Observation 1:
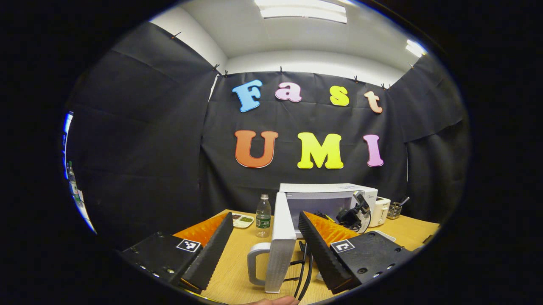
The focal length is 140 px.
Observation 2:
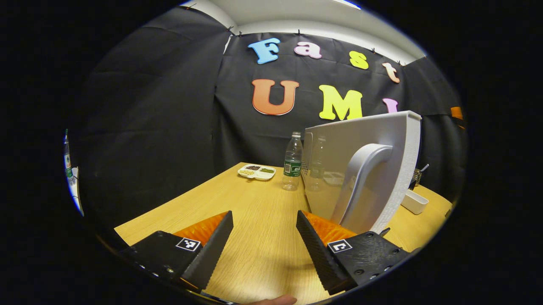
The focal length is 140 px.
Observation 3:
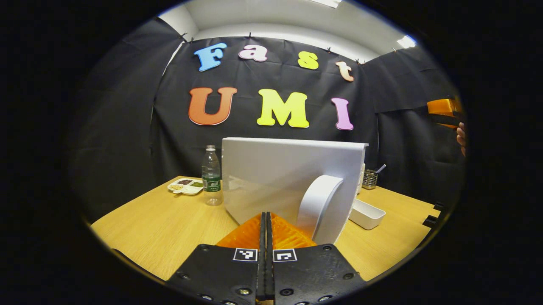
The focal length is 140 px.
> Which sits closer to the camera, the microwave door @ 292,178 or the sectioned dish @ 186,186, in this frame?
The microwave door
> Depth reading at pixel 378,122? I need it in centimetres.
83.5 centimeters
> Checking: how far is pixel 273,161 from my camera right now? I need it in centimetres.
17.4 centimeters
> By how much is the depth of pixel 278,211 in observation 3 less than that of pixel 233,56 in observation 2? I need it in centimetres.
55.0 centimeters
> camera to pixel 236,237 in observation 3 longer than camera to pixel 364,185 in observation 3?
No
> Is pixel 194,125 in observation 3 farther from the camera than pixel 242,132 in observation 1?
No
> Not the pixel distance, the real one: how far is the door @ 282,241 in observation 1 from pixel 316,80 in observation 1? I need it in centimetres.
130.5 centimeters
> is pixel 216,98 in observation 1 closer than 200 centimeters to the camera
Yes
